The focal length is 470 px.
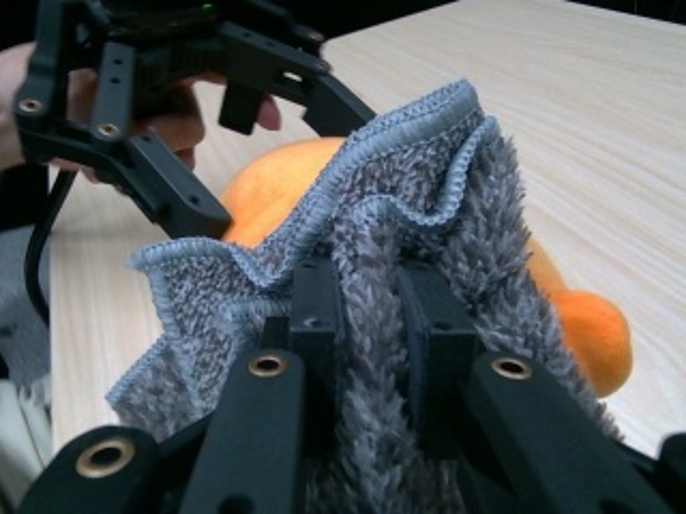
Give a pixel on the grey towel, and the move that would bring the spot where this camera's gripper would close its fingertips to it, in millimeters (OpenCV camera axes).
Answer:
[397, 215], offset (8, -14, -23)

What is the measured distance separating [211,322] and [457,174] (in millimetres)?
57

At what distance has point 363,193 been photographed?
0.091 m

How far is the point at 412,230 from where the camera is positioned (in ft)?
0.300

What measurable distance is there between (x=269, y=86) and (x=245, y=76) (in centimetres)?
1.1

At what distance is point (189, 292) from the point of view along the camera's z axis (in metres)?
0.091

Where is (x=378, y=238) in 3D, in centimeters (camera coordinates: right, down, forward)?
(0.6, -0.3, 8.8)

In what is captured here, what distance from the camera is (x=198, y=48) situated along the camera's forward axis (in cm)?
18.9

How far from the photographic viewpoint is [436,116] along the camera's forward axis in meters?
0.096

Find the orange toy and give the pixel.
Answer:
[601,330]

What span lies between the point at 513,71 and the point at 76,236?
0.401 m

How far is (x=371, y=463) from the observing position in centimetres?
7.1

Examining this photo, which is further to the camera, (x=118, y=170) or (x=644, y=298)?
(x=644, y=298)

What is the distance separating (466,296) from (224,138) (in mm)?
356

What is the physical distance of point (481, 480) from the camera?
64mm

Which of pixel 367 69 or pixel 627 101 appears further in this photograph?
pixel 367 69

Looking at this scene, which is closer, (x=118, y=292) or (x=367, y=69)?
(x=118, y=292)

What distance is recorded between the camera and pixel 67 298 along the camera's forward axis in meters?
0.273

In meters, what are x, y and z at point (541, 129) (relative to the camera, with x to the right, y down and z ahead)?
(0.148, -0.096, 0.358)
